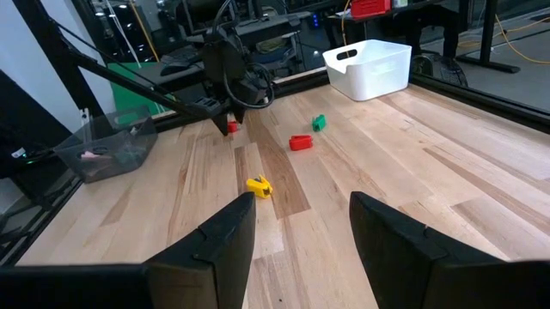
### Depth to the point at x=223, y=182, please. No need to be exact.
0.44 metres from the camera.

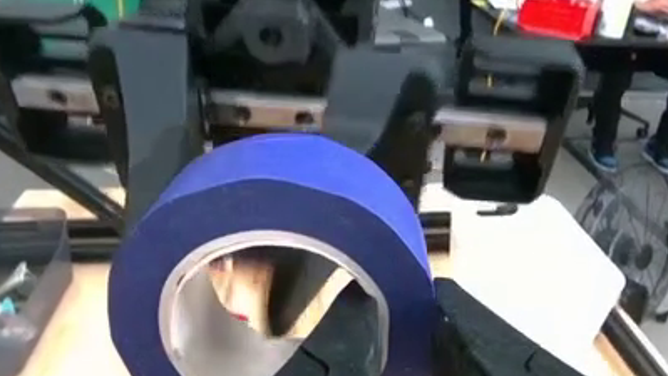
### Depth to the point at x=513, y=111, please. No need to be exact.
0.16 metres from the camera.

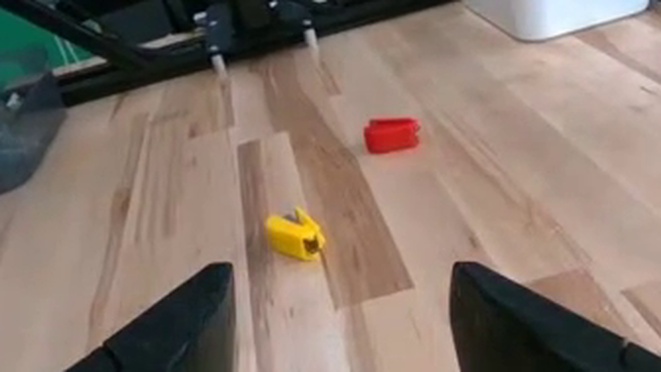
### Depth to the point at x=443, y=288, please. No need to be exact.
0.33 metres from the camera.

